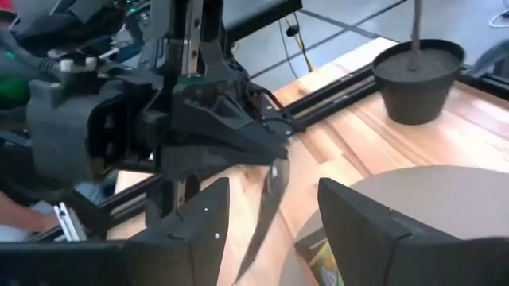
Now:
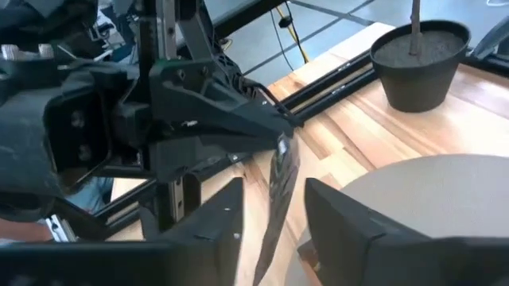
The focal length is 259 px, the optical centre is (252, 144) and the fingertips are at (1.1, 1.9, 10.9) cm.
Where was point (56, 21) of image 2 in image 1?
[91, 27]
